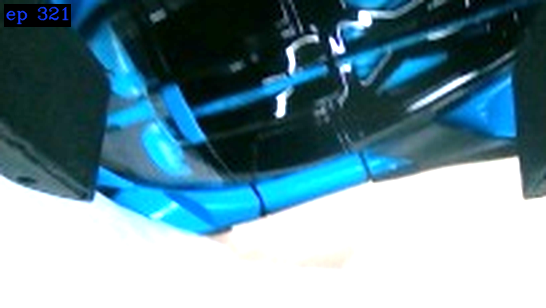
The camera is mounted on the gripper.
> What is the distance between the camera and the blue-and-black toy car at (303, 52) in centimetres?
Around 9.9 cm
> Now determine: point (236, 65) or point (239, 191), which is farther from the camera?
Point (239, 191)
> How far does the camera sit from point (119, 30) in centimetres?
Around 10.9 cm
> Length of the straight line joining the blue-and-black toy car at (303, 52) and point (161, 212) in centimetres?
Around 5.5 cm
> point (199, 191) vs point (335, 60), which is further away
Point (199, 191)
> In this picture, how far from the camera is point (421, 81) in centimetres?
Around 10.0 cm
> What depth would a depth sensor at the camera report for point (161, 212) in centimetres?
Around 13.4 cm
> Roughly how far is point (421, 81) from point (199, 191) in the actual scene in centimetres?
Around 5.4 cm
